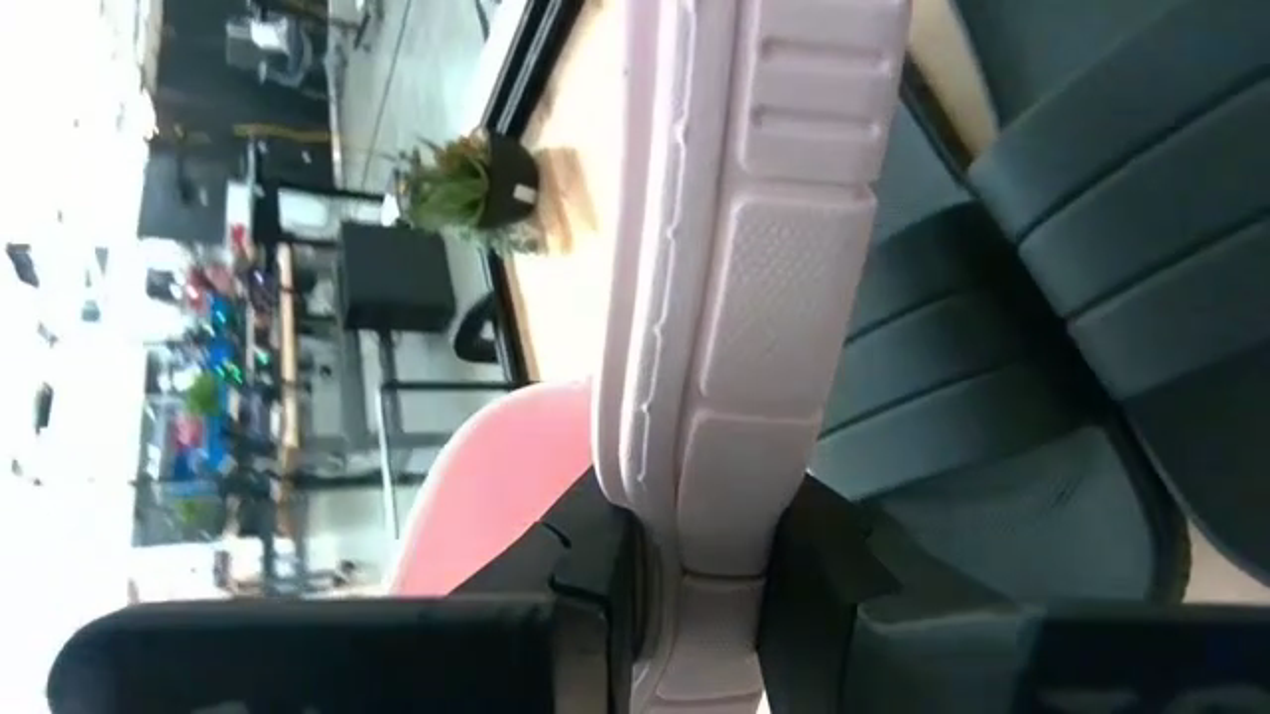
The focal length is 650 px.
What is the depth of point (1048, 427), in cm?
15.9
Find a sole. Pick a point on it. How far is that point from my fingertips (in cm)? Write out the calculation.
Where the fingertips would meet: at (698, 475), depth ≈ 11.0 cm
Sole: at (761, 102), depth ≈ 6.4 cm
Ahead = object depth - fingertip depth = 6.4 - 11.0 = -4.6 cm
Right of the fingertips ≈ 0.2 cm
Down from the fingertips ≈ -4.5 cm
Distance = √(ahead² + right² + down²) = √((-4.6)² + 0.2² + (-4.5)²) = 6.4 cm
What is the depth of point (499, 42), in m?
0.725
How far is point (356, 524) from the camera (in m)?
4.184
